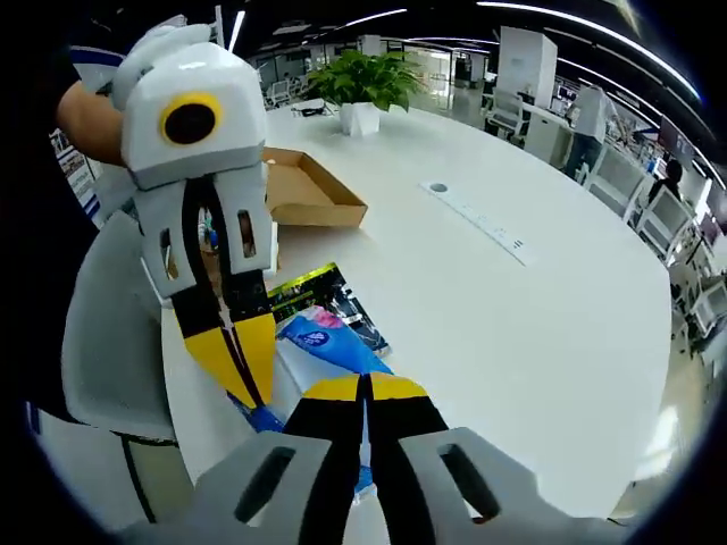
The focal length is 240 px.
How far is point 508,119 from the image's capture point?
7.169ft

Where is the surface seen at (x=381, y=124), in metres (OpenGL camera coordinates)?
(0.067, 0.589, -0.849)

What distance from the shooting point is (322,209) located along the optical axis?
0.314 meters

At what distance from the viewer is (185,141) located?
69mm

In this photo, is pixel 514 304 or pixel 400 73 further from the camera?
pixel 400 73

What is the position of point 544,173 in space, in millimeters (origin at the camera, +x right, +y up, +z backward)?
(588, 313, -573)

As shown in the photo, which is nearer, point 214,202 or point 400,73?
point 214,202

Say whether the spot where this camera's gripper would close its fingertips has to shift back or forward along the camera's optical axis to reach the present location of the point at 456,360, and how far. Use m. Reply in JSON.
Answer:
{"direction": "forward", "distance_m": 0.119}

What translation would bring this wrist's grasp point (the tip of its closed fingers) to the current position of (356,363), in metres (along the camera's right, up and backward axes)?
(-0.016, 0.002, -0.001)

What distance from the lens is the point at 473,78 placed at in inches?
152.64

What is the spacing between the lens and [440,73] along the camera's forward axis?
4.232 m

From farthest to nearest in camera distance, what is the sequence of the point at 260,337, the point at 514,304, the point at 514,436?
the point at 514,304 → the point at 514,436 → the point at 260,337

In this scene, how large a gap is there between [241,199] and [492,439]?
30.4cm

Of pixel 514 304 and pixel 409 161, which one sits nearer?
pixel 514 304

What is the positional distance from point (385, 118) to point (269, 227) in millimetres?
1030

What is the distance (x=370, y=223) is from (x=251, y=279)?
32.1 centimetres

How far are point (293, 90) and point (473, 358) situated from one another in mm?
6431

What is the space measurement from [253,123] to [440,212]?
1.280ft

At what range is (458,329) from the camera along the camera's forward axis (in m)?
0.272

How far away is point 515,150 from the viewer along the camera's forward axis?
0.686 meters

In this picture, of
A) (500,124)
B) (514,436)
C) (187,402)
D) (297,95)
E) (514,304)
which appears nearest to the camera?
(514,436)

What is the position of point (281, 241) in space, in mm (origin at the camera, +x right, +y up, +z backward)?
(-144, 48, -396)

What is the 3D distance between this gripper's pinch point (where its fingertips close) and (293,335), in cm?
5.5

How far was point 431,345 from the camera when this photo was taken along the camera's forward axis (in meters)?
0.262

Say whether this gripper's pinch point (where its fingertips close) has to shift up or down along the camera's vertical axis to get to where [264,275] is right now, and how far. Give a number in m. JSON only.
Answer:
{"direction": "up", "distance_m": 0.052}

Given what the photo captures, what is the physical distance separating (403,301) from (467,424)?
17.3cm

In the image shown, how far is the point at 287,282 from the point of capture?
321 mm
